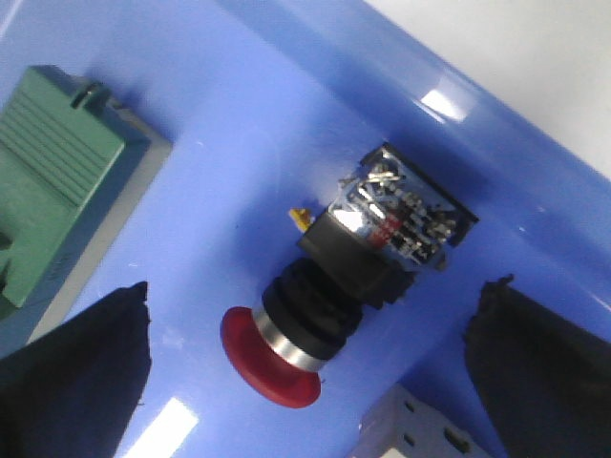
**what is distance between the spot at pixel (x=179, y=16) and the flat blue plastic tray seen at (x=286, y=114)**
It's about 5.2 centimeters.

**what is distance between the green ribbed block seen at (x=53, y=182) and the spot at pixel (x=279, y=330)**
It's about 8.6 centimeters.

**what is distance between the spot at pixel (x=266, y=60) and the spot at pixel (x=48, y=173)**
It's about 8.0 centimeters.

